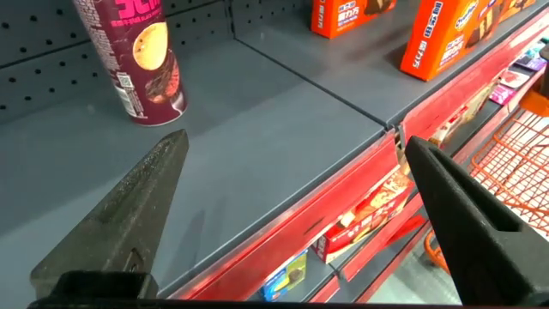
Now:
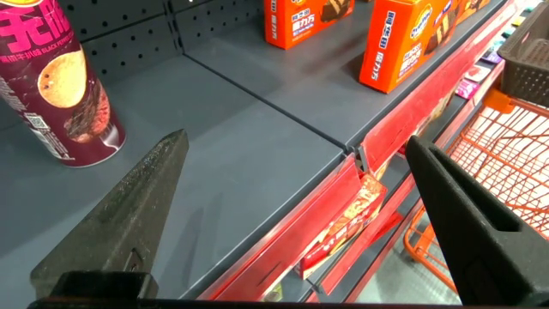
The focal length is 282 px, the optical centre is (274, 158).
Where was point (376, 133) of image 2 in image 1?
[415, 114]
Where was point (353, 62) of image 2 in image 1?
[394, 52]
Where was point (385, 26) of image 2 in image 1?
[431, 15]
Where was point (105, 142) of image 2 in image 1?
[173, 105]
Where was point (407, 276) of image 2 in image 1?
[425, 279]
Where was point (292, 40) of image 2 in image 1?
[337, 30]
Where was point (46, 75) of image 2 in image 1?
[140, 40]
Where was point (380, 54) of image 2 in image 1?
[424, 43]
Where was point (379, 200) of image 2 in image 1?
[405, 194]
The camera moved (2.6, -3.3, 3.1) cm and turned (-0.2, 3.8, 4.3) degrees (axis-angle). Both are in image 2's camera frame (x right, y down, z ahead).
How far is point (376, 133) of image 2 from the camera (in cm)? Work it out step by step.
In image 1: (415, 114)
Lens distortion: small
With the camera's turn undone = (415, 114) rotated by (0.2, -3.8, -4.3) degrees = (389, 105)
Disparity in y = 105 - 133 = -28 px
Pixels from centre = 105 - 158 = -53 px
Depth = (focal length × move down - pixels from centre × move ahead) / disparity = (282 × (-3.3) - (-53) × 3.1) / (-28) = (-930.6 - (-164.3)) / (-28) = -766.3 / (-28) = 27.4 cm
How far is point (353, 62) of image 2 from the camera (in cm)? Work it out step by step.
In image 1: (394, 52)
Lens distortion: small
With the camera's turn undone = (394, 52) rotated by (0.2, -3.8, -4.3) degrees = (365, 46)
Disparity in y = 46 - 62 = -16 px
Pixels from centre = 46 - 158 = -112 px
Depth = (focal length × move down - pixels from centre × move ahead) / disparity = (282 × (-3.3) - (-112) × 3.1) / (-16) = (-930.6 - (-347.2)) / (-16) = -583.4 / (-16) = 36.5 cm
